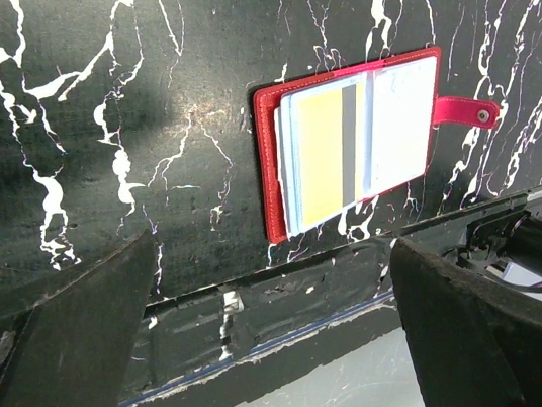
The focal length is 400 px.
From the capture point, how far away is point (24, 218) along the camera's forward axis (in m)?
0.181

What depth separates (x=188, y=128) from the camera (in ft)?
0.679

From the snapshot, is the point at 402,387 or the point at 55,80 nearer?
the point at 55,80

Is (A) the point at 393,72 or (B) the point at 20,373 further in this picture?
(A) the point at 393,72

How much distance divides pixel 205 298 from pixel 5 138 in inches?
5.94

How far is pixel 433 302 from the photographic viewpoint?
10.7cm

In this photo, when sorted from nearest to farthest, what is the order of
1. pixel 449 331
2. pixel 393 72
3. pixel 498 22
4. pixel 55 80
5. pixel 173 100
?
pixel 449 331 < pixel 55 80 < pixel 173 100 < pixel 393 72 < pixel 498 22

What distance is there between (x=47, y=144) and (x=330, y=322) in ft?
0.872

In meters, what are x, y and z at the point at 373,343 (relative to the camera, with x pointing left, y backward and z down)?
(-0.106, -0.411, 0.145)

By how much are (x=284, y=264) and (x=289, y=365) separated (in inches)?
4.16

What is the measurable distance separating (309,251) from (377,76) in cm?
13.3

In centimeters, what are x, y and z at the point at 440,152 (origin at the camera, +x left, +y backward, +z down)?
(-14.8, -34.2, -4.5)

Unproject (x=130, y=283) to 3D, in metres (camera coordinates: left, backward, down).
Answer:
(0.044, -0.127, 0.026)

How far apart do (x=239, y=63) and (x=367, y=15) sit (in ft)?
0.307

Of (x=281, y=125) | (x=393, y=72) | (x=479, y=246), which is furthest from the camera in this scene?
(x=479, y=246)

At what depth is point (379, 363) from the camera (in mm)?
441

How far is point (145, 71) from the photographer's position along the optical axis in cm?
18.4

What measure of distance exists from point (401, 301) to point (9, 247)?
0.172m

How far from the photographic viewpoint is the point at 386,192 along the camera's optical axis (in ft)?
1.058

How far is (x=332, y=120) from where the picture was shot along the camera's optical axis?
245 mm

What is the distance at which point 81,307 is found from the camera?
96 millimetres

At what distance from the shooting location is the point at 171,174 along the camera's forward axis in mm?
212

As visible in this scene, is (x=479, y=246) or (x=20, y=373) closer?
(x=20, y=373)
